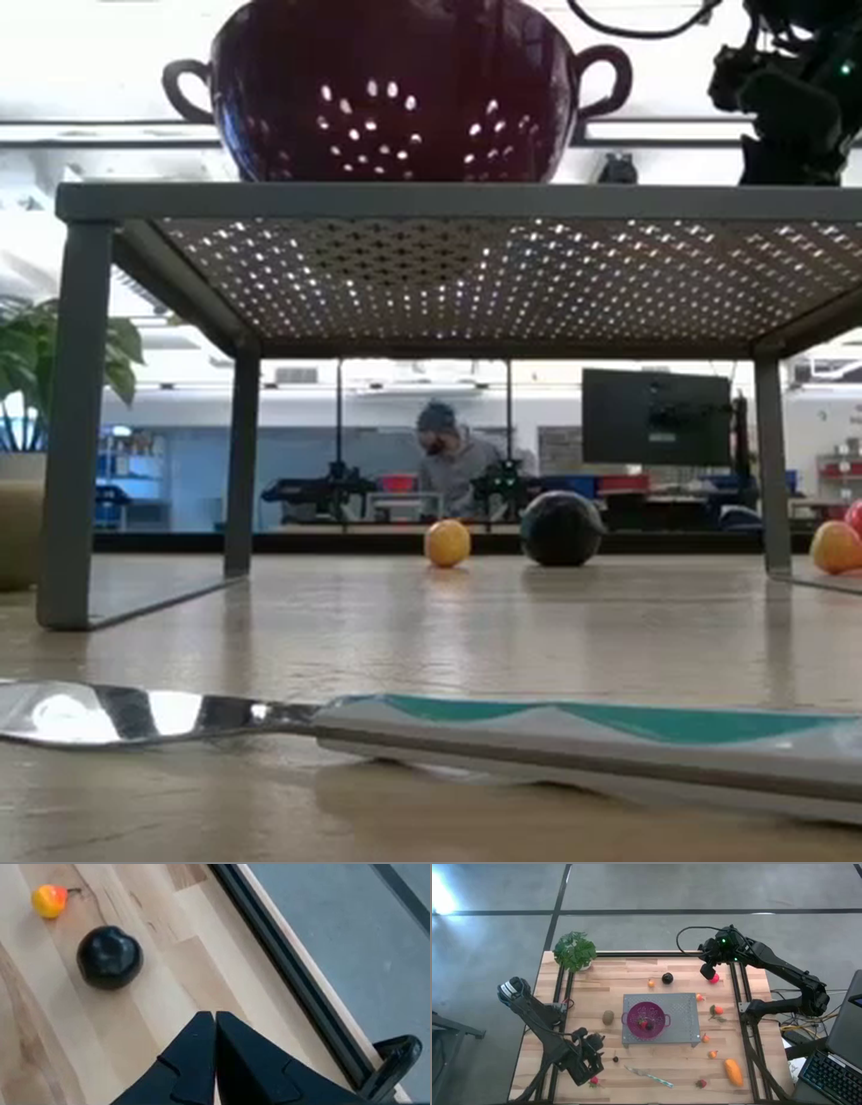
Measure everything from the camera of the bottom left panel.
How much jaw opening does the dark plum at (108, 954) require?
Roughly 5.7 cm.
How far back from the lens is the dark plum at (108, 954)?
About 32.2 cm.
